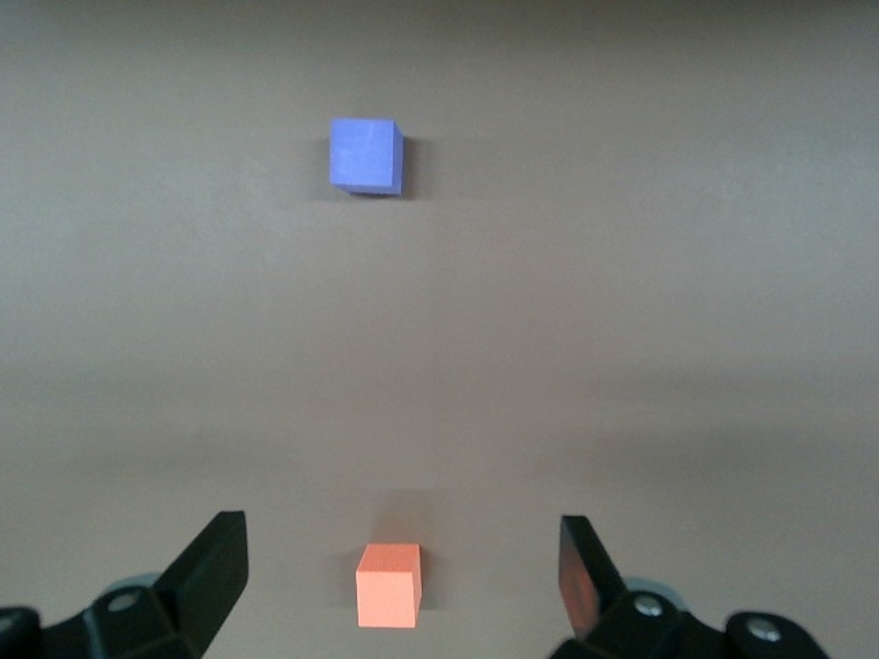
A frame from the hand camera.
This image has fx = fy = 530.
Input: The orange block at (389, 570) remains still. In the picture, must the blue block at (364, 144) travel down or up to get to it?
Output: down
Input: Which horizontal direction in the frame should the gripper slide to get away from the blue block at (364, 144)?
Output: right
Input: if the orange block at (389, 570) stays where it is, does the gripper have to go left to line up with it? (yes/no)
Output: yes
